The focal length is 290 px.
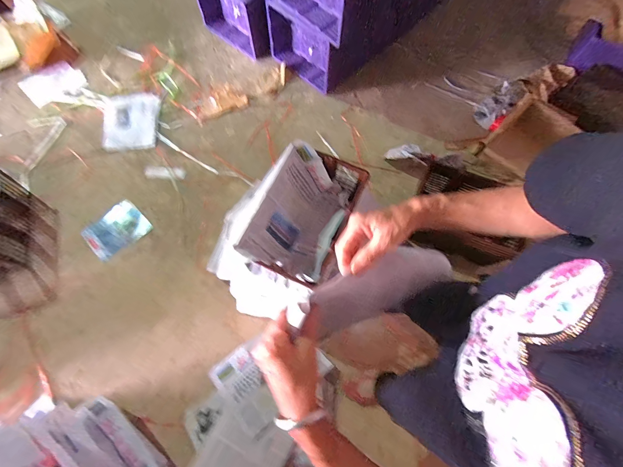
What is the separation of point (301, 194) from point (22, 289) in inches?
49.73

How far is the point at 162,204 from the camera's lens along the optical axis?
4.684 ft

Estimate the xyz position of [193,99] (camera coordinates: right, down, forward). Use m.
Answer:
(-0.675, -0.767, 1.656)

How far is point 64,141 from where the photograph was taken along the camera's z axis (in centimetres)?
156.3

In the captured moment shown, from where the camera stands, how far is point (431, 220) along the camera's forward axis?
388 mm

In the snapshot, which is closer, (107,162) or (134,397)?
(134,397)

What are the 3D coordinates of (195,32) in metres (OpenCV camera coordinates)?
(-0.768, -1.340, 1.926)

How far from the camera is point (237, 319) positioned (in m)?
1.192

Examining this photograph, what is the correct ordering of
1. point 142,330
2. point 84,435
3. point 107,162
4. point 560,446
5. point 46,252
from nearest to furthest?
1. point 560,446
2. point 84,435
3. point 142,330
4. point 46,252
5. point 107,162

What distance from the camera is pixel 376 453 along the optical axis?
1071 mm

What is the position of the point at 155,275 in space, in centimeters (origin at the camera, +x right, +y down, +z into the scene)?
(-69.3, 18.7, 128.7)

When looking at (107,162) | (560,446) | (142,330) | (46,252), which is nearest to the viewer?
(560,446)

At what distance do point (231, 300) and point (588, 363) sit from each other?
1.147 meters

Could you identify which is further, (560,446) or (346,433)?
(346,433)

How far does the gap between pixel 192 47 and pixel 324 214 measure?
4.988 feet

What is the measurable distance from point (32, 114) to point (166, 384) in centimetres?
163.2

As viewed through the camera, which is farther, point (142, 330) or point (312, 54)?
point (312, 54)

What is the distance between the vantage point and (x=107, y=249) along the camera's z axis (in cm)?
131.3

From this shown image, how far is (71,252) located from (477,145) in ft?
6.439

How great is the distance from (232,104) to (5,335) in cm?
145.8

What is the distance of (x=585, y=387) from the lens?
0.658ft

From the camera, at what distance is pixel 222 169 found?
4.875 ft

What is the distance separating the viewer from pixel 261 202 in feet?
3.103
